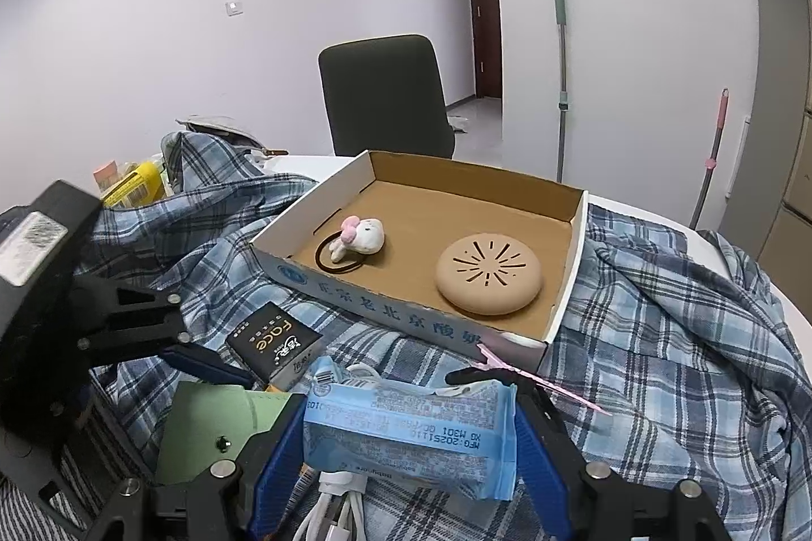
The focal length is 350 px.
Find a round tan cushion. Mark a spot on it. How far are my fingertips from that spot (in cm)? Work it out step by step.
Where the fingertips would meet: at (408, 405), depth ≈ 12.9 cm
Round tan cushion: at (487, 272), depth ≈ 25.2 cm
Forward = object depth − fingertip depth = 25.2 − 12.9 = 12.3 cm
Right of the fingertips ≈ 6.0 cm
Down from the fingertips ≈ -6.4 cm
Total distance = √(forward² + right² + down²) = √(12.3² + 6.0² + (-6.4)²) = 15.1 cm
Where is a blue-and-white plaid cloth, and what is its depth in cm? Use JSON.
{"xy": [692, 359], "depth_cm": 19.3}
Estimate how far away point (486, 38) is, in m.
2.965
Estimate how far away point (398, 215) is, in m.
0.338
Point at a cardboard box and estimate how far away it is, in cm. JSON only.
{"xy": [428, 203], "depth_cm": 34.7}
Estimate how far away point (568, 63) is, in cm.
89.9
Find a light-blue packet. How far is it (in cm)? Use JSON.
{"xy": [450, 438], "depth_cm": 9.9}
